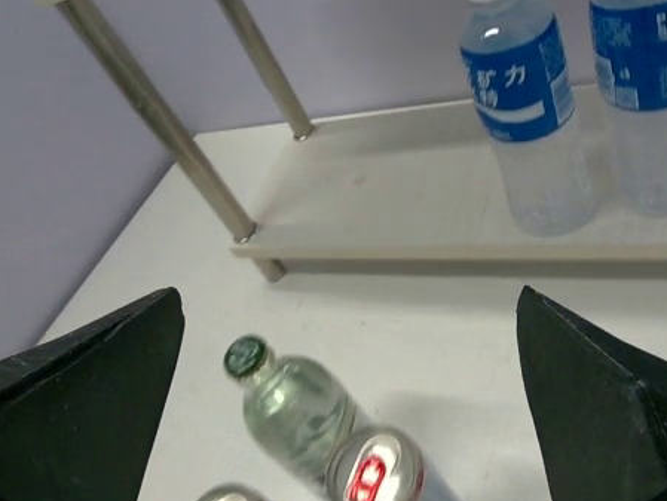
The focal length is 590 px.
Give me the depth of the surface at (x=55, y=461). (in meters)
0.10 m
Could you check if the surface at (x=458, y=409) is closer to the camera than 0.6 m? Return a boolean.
true
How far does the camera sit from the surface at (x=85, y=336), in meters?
0.11 m
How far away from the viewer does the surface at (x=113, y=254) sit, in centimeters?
83 cm
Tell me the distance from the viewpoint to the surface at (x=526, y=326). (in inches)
5 in
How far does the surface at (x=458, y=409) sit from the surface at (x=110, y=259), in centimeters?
56 cm
